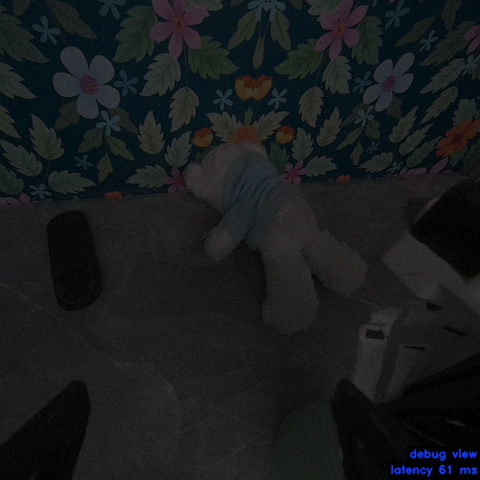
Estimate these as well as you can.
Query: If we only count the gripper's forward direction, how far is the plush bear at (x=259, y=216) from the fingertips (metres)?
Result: ~0.291 m
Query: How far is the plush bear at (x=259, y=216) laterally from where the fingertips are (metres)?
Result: 0.062 m to the right
